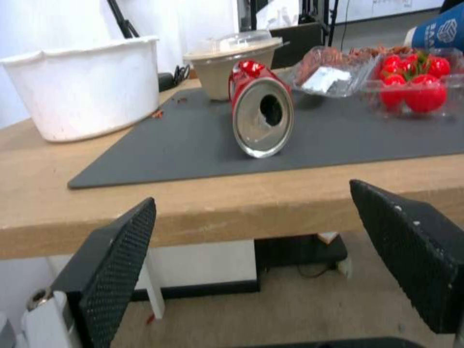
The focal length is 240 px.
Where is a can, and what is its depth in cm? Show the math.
Location: (263, 119)
Endpoints: (232, 111), (292, 104)
Size in the image = √((292 - 232)² + (111 - 104)²) = 60 px
Real size ≈ 5.0 cm
Distance from the camera = focal length × real size / size in the image = 240 × 5.0 / 60 = 20.0 cm
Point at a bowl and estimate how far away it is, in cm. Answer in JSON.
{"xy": [79, 93], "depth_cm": 31.2}
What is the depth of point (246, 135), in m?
0.211
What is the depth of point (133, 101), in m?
0.358
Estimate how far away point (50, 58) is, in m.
0.287
